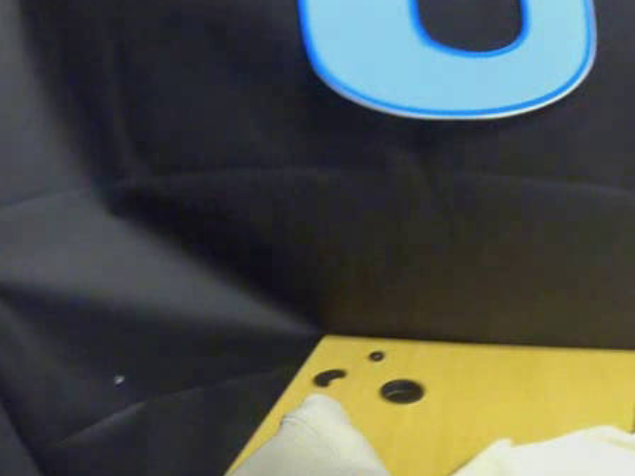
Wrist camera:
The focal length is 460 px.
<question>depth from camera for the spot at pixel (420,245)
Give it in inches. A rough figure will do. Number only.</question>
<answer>20</answer>
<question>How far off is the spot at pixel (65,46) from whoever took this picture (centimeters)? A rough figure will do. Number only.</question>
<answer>49</answer>
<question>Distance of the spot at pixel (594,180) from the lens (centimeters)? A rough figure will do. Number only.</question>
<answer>42</answer>
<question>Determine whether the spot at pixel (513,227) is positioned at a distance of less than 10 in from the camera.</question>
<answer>No.</answer>
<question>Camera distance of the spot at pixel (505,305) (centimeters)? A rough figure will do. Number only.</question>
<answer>52</answer>
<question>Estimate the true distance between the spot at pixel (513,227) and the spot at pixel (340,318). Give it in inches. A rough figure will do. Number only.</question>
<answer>10</answer>
